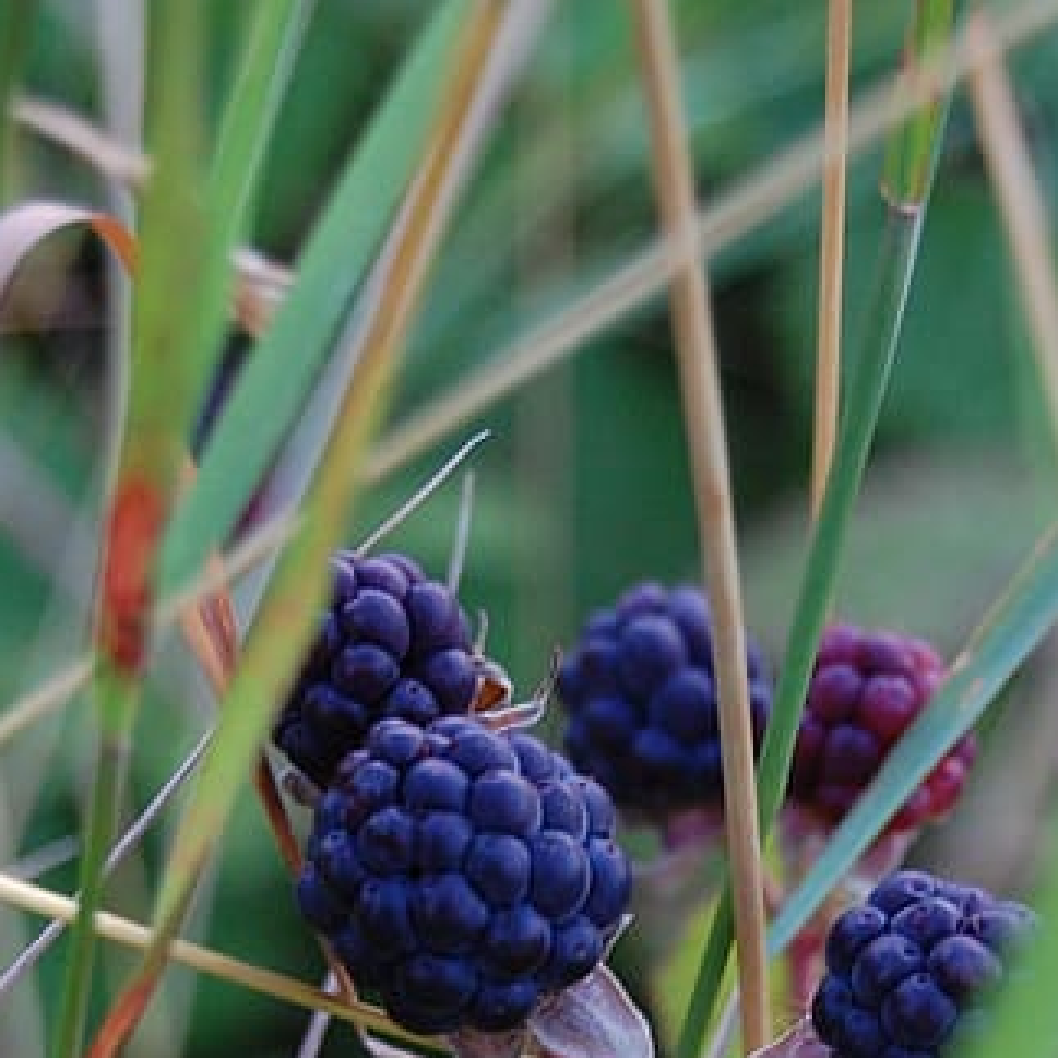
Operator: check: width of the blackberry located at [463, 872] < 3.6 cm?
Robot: yes
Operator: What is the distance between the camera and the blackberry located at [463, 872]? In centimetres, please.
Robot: 22.0 cm
